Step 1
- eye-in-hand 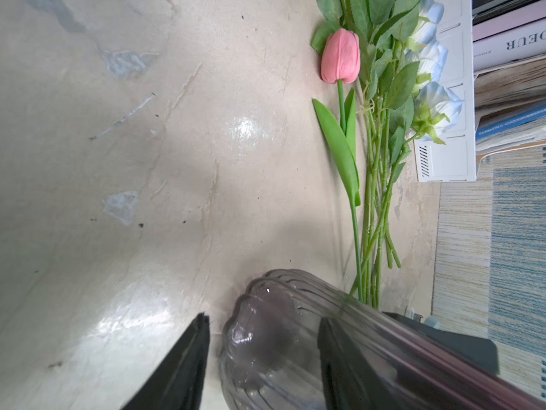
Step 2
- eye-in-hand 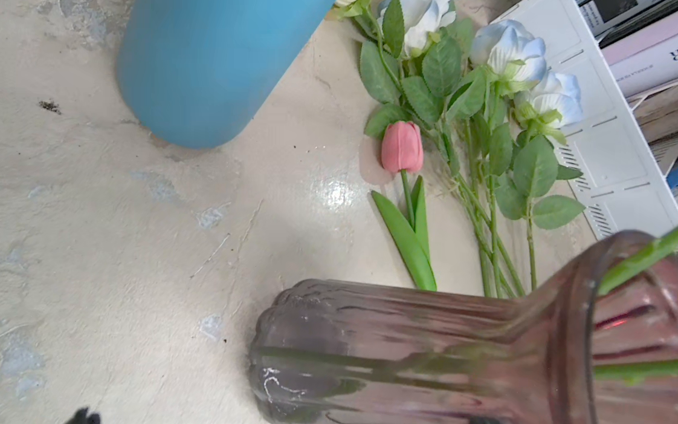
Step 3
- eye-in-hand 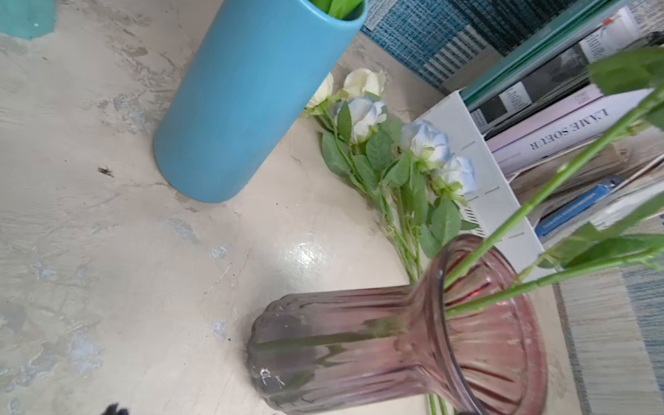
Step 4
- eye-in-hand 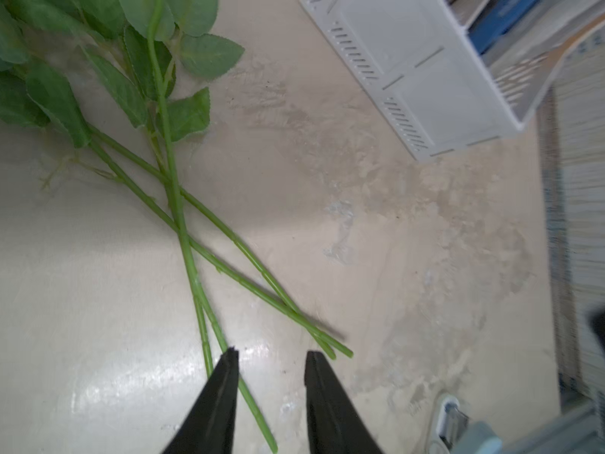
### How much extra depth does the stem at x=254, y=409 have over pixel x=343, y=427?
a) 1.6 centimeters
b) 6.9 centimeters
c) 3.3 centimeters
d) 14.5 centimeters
d

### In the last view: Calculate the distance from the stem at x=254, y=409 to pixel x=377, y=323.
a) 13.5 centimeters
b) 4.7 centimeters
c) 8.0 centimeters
a

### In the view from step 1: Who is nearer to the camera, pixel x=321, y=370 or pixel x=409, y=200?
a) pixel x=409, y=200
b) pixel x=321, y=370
b

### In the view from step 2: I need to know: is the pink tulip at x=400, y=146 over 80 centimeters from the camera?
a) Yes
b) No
b

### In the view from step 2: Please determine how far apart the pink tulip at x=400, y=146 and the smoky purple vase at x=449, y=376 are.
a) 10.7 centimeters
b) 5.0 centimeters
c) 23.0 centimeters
c

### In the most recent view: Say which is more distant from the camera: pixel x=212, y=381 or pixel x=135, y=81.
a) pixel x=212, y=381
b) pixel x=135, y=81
b

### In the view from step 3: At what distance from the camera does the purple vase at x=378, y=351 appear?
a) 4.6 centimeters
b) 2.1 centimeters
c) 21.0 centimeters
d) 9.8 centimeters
c

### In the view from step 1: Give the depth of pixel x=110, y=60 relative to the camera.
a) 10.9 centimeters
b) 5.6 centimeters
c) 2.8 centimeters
a

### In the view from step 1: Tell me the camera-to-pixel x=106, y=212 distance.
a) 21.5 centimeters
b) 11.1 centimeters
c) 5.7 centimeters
b

